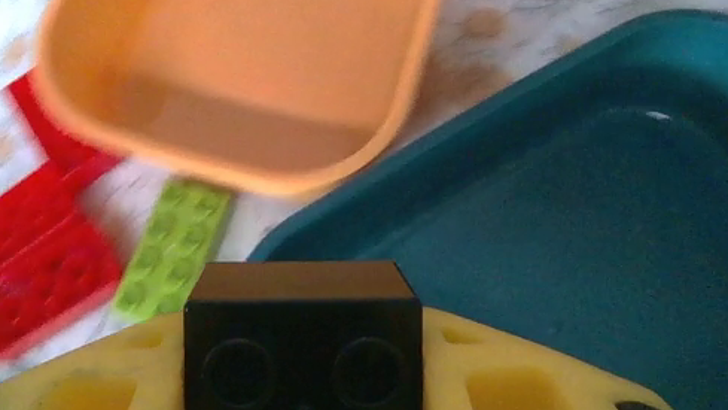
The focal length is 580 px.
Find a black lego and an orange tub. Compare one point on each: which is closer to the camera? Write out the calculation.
Black lego: pixel (302, 352), depth ~ 7.4 cm
Orange tub: pixel (259, 0), depth ~ 31.9 cm
Comparison: 7.4 < 31.9
Closer to the camera: black lego
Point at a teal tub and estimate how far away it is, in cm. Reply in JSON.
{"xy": [557, 210], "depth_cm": 26.0}
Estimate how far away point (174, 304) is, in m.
0.245
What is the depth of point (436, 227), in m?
0.262
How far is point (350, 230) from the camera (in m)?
0.245
